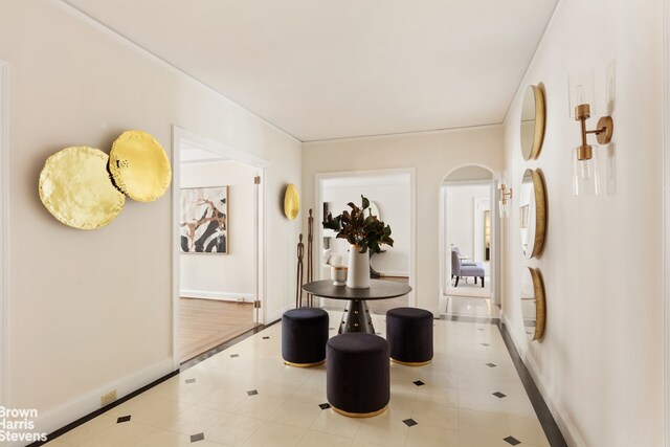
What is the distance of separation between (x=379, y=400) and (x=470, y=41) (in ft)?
9.58

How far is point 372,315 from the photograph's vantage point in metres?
5.59

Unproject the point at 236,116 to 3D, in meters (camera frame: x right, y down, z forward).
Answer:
(-1.21, -1.30, 4.39)

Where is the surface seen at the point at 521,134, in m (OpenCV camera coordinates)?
(1.83, -0.87, 3.53)

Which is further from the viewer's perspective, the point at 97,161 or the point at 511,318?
the point at 511,318

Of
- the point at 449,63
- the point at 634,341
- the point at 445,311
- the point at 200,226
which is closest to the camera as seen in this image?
the point at 634,341

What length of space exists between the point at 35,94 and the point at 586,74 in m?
3.27

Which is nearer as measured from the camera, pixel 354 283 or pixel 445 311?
pixel 354 283

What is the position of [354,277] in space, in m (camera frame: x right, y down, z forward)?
(0.20, 0.55, 3.63)

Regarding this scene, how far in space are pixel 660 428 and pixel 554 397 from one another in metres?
1.50

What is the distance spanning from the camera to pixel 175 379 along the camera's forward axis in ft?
10.6

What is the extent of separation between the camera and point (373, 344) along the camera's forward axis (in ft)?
8.86

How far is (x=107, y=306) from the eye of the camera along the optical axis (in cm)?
274

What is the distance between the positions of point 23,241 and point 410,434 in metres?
2.73

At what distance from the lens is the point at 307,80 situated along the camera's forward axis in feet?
12.2

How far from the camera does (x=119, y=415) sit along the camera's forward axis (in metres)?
2.60

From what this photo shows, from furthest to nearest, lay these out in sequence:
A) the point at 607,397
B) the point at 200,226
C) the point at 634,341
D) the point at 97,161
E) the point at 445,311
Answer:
the point at 200,226 > the point at 445,311 > the point at 97,161 > the point at 607,397 > the point at 634,341

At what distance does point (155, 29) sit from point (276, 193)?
2.88 metres

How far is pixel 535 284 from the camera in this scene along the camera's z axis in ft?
9.45

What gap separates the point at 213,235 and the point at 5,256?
482 cm

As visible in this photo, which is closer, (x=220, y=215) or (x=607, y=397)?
(x=607, y=397)

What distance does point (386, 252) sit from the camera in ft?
34.8

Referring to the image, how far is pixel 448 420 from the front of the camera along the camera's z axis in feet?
8.44
